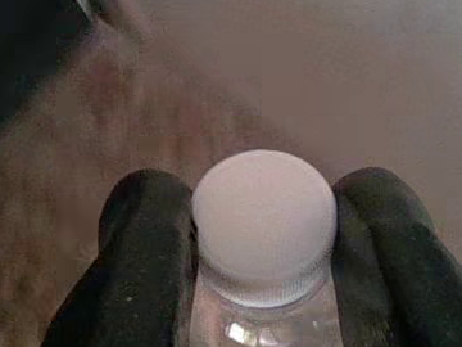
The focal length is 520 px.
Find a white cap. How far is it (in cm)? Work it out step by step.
Position in the image: (265, 215)
Edges: (264, 151), (264, 306)
Apparent span = 306 - 151 = 155 px
True span ≈ 2.8 cm
Depth = focal length * true span / apparent span = 520 * 2.8 / 155 = 9.4 cm
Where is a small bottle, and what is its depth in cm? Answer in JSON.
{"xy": [265, 312], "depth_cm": 9.6}
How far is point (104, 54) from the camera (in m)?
0.840
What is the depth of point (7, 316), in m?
0.781
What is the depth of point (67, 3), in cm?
81.2
